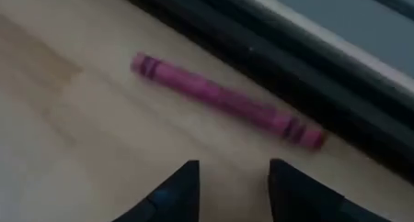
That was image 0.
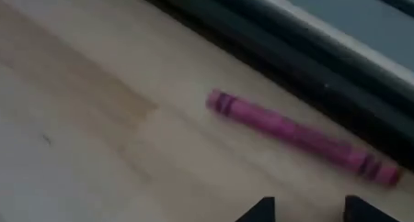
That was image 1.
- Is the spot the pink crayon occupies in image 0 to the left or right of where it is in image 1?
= left
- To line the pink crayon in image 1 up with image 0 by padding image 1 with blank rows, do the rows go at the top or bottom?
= bottom
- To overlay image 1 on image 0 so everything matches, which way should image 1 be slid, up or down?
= up
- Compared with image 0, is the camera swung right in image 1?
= no
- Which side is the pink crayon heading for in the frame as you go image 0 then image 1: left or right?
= right
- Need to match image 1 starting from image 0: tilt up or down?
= up
